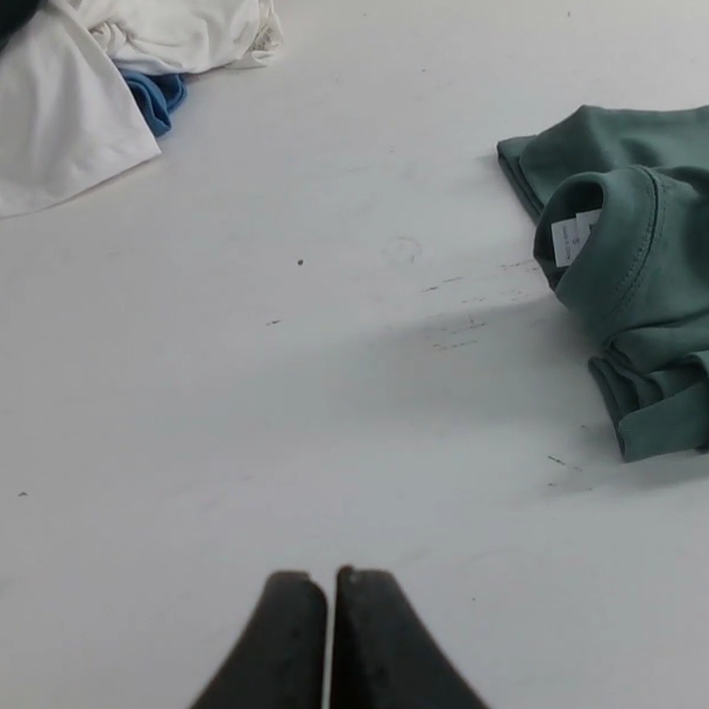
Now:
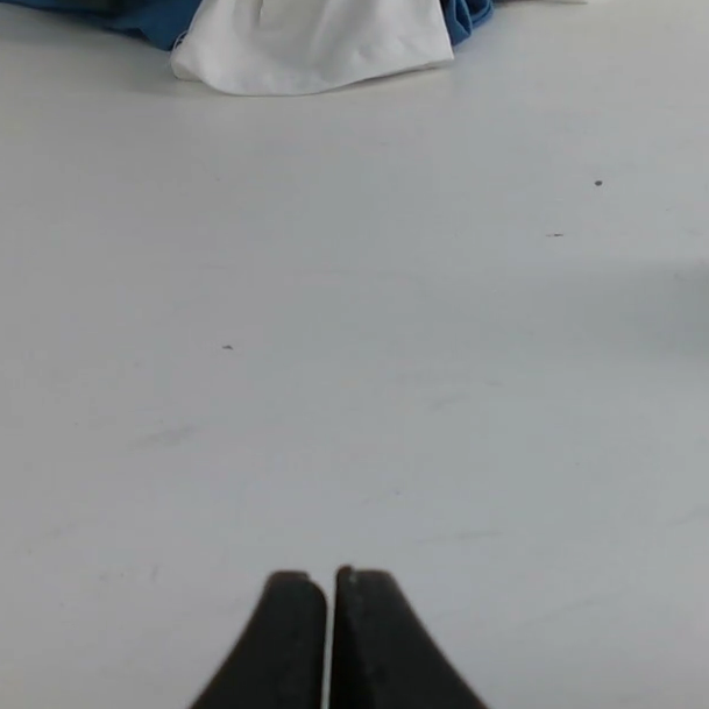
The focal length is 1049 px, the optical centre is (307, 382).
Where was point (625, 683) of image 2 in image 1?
out of view
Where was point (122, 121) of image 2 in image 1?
out of view
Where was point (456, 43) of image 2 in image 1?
[160, 136]
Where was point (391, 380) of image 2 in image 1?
[160, 493]
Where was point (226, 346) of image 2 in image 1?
[17, 492]
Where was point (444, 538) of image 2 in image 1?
[223, 629]
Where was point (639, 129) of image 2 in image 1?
[326, 198]
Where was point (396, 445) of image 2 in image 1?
[174, 554]
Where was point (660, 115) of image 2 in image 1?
[341, 181]
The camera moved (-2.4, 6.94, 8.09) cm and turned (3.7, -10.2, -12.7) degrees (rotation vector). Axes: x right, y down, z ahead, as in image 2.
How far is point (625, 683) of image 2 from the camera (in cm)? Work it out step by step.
In image 1: out of view, so can't triangulate
Depth ≈ 26.1 cm
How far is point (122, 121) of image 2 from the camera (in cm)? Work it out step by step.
In image 1: out of view, so can't triangulate
Depth ≈ 52.7 cm
